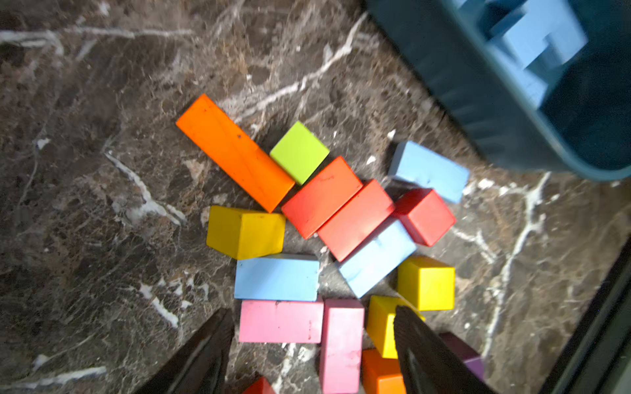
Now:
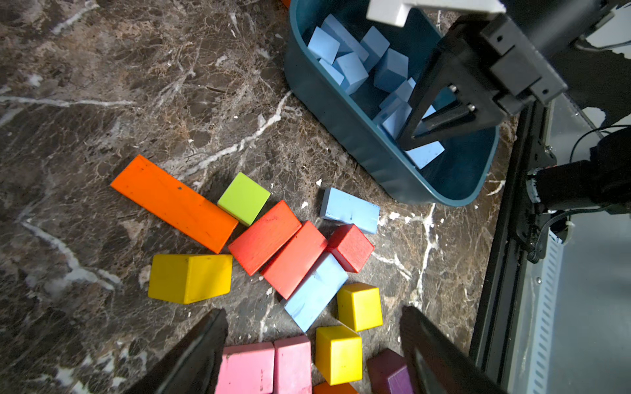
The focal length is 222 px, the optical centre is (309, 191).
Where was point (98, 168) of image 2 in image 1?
[162, 105]
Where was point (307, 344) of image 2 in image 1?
[360, 310]
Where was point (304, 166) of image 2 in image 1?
[375, 112]
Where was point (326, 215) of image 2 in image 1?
[397, 174]
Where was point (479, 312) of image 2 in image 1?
[584, 317]
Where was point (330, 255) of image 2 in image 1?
[397, 222]
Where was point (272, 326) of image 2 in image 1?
[324, 285]
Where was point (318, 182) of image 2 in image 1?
[391, 134]
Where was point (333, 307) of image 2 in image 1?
[392, 278]
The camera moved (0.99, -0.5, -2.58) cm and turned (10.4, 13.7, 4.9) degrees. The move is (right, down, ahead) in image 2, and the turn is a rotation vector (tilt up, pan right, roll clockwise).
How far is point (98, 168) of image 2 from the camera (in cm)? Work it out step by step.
In image 1: (162, 105)
Lens distortion: small
Corrected for the turn = (162, 105) rotated by (-10.4, -13.7, -4.9) degrees = (74, 152)
Disparity in x = 74 − 98 = -24 px
Pixels from centre = 74 − 309 = -235 px
Depth = (focal length × move right − pixels from centre × move ahead) ÷ disparity = (222 × 0.99 − (-235) × (-2.58)) ÷ (-24) = (219.78 − 606.3) ÷ (-24) = -386.52 ÷ (-24) = 16.1 cm
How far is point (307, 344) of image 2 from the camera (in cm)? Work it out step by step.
In image 1: (360, 310)
Lens distortion: small, but non-square pixels can throw off triangulation
Estimated depth ≈ 18.1 cm
